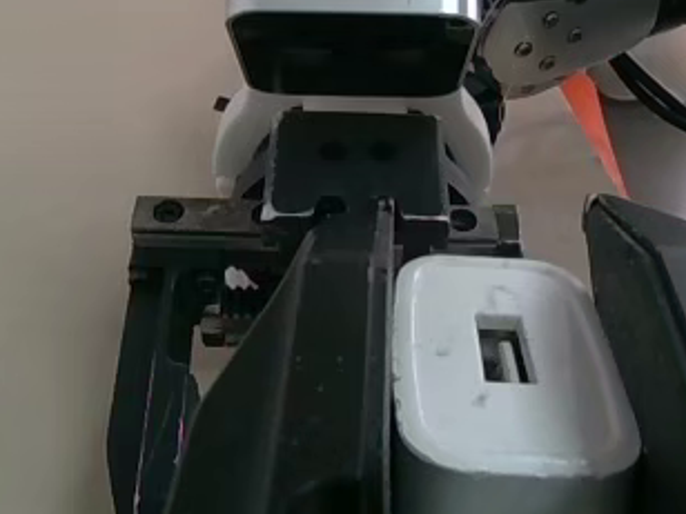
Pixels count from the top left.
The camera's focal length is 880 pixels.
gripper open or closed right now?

It's partly open, with a white-topped block between the fingers.

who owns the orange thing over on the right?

Can't tell from the photo.

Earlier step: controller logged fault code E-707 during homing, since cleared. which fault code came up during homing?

E-707

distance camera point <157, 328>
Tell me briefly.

Approximately 17.0 cm.

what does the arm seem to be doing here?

It looks to be picking up or placing a white-topped block with a rectangular slot in it.

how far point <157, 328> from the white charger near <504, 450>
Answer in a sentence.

They're about 10.7 cm apart.

